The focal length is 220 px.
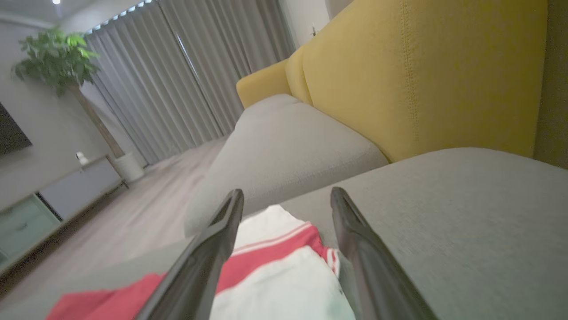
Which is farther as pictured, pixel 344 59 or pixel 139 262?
pixel 344 59

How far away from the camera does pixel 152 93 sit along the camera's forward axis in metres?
3.300

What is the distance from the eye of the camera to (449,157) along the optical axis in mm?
336

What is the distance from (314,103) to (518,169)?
3.978 ft

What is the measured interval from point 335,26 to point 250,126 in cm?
63.3

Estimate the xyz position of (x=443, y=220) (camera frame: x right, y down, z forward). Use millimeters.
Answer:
(164, 44, 222)

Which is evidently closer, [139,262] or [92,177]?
[139,262]

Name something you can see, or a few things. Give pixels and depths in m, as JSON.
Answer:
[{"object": "white sleeve", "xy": [284, 289], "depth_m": 0.190}]

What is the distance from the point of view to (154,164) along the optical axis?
371.5 cm

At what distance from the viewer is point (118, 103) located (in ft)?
10.837

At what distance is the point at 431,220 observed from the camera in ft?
0.747

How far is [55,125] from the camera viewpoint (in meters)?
2.361

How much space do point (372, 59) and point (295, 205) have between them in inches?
14.54

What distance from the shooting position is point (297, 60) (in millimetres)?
1519

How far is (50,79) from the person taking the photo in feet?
7.613

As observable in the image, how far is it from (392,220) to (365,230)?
0.191 metres

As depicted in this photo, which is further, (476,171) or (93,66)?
(93,66)

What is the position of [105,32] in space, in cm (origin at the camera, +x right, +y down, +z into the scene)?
(-249.8, -202.9, 292.4)
